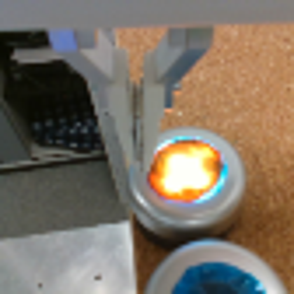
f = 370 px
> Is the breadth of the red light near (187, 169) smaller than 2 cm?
no
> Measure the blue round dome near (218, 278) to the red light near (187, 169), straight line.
about 6.1 cm
